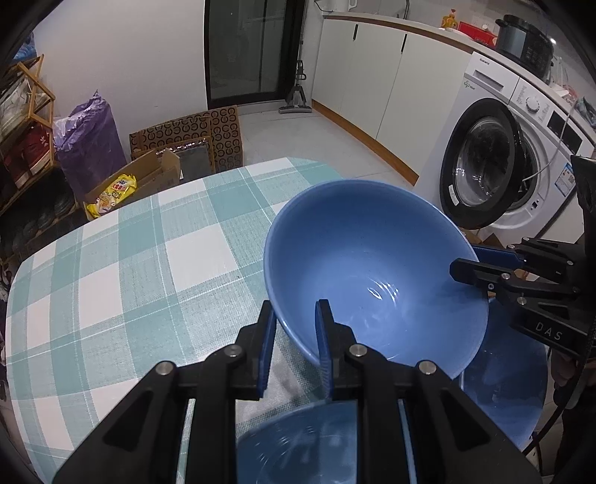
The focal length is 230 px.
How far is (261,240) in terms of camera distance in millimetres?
274

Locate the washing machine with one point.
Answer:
[495,156]

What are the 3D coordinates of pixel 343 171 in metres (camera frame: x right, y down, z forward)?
(0.252, -0.407, 1.157)

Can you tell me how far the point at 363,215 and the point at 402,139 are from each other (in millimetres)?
1167

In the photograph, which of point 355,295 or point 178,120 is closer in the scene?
point 355,295

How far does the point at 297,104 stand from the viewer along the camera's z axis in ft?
5.141

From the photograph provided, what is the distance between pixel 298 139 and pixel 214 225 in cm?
123.8

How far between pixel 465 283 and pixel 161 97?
1.061 metres

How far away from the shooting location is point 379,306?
0.199 m

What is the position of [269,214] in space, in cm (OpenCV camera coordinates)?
(-3.6, -4.3, 30.0)

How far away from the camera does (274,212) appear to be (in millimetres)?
304

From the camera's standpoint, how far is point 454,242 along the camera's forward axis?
0.164 m

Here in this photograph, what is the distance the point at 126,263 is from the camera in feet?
0.757

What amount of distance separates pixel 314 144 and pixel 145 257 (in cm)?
128.6

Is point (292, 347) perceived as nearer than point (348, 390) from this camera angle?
No

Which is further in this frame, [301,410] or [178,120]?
[178,120]

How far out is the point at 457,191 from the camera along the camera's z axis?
685 mm

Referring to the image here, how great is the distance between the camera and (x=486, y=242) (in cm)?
72.4
